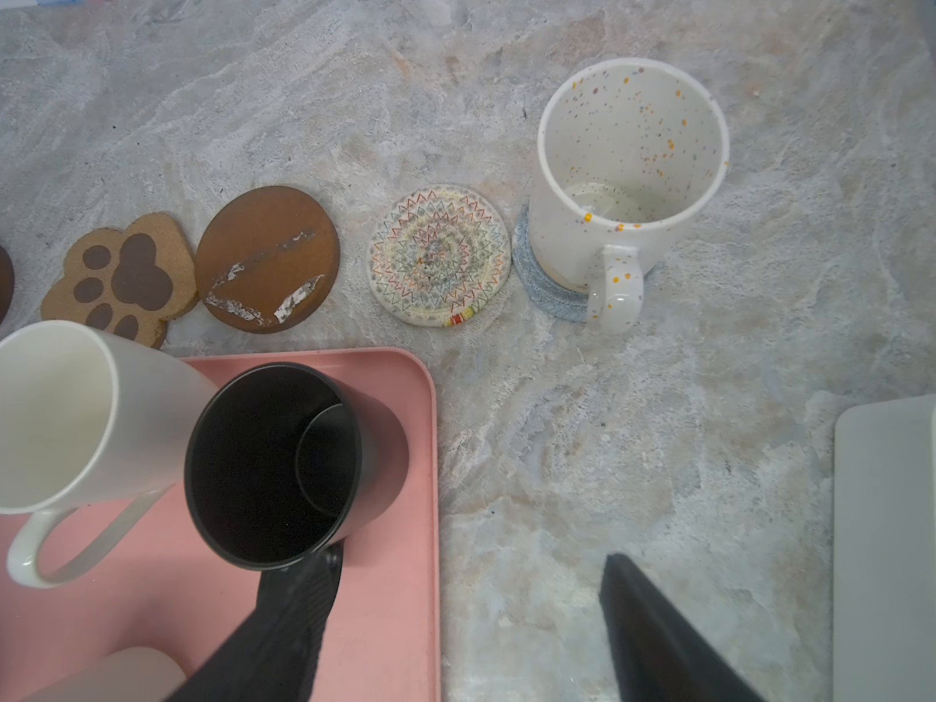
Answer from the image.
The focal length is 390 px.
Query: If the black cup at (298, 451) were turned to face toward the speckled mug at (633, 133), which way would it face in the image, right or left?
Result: right
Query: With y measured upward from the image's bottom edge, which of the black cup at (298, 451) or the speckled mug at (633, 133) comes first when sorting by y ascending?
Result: the black cup
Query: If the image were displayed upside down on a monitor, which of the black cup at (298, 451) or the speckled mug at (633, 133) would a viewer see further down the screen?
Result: the speckled mug
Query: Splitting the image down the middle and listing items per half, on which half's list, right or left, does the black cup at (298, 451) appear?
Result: left
